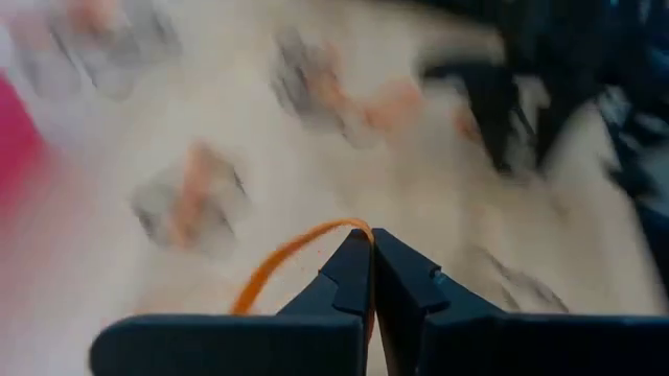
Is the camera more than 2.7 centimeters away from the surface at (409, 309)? Yes
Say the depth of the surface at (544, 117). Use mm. 290 millimeters
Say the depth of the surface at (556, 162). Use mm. 361 millimeters
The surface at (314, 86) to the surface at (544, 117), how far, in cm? 21.7 centimeters
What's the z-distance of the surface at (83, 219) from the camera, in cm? 24.6 centimeters
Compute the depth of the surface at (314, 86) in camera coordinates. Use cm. 35.2 centimeters
